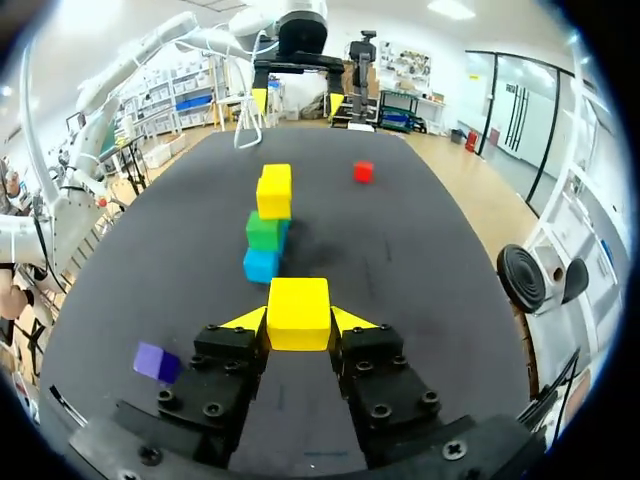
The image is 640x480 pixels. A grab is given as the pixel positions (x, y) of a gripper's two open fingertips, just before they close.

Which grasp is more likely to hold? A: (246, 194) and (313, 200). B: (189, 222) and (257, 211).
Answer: A

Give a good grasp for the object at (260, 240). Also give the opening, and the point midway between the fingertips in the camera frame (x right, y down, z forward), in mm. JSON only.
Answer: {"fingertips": [[244, 209], [304, 215]], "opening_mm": 64, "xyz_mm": [-33, -21, 214]}

